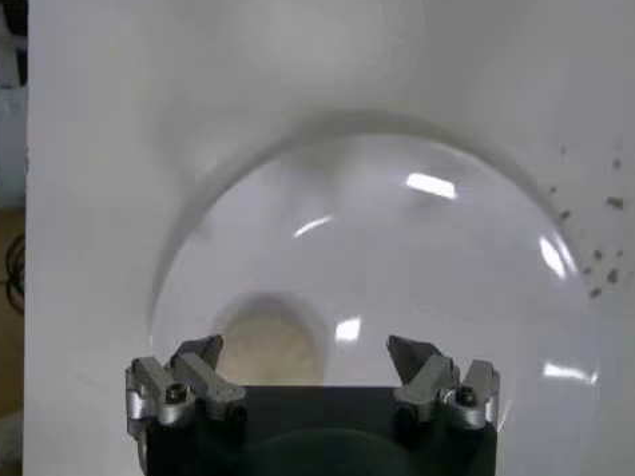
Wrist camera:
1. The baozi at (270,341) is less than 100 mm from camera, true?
no
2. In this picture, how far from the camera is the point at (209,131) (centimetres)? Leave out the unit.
32
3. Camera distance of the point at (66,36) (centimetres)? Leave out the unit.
31
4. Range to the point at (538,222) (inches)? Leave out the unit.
13
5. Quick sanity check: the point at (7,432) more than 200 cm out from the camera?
no
